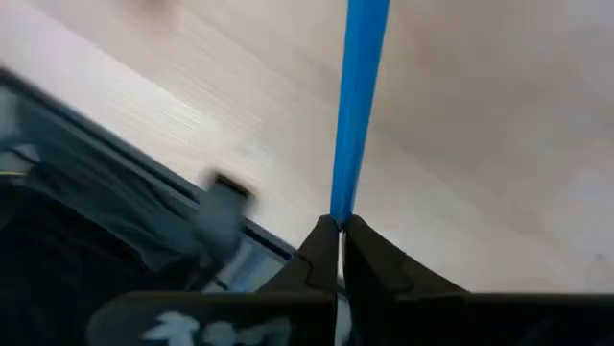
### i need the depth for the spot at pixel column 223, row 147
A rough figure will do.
0.15 m

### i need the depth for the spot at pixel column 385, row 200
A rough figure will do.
0.14 m

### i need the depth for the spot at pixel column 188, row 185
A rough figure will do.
0.18 m

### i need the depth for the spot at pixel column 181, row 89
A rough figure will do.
0.14 m

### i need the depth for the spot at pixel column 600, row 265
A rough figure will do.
0.12 m

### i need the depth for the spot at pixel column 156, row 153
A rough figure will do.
0.17 m

